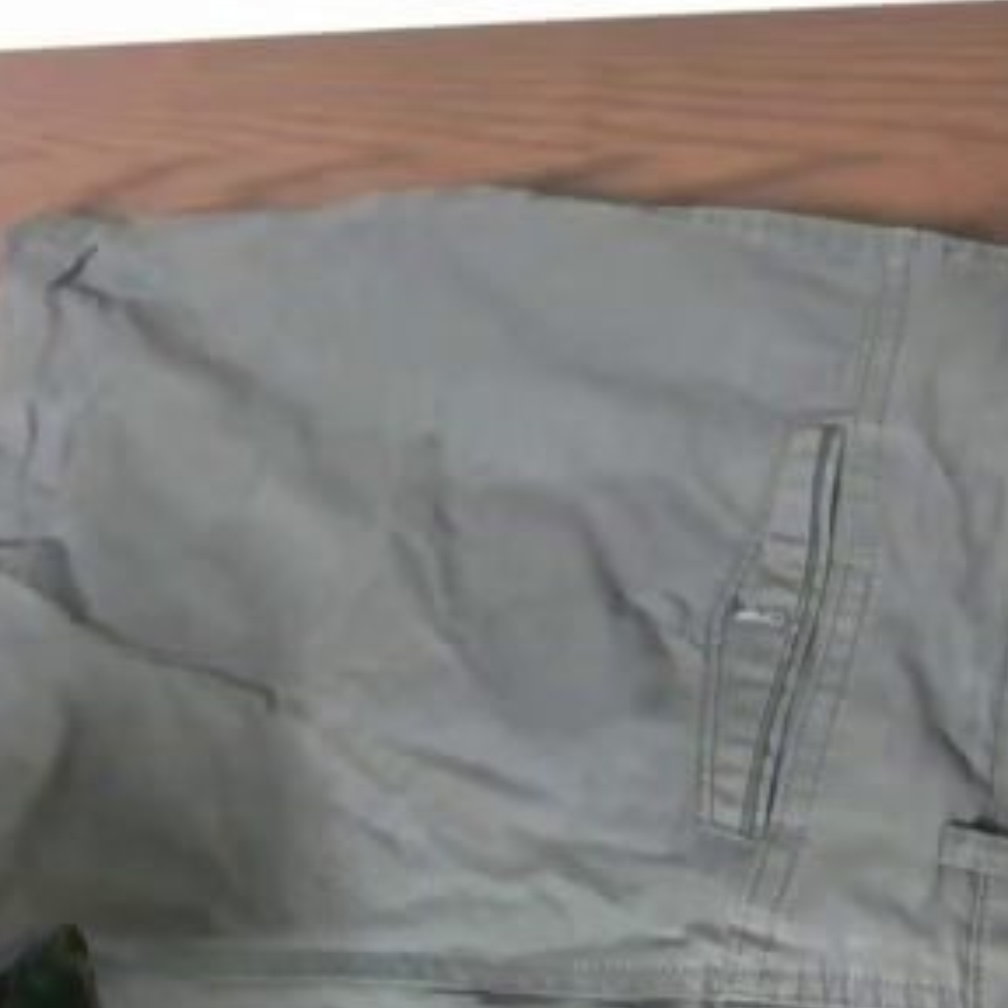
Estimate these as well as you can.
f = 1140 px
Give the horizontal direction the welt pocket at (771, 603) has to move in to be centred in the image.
left
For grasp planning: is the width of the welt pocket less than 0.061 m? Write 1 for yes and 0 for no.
1
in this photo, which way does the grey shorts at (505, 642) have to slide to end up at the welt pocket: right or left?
right
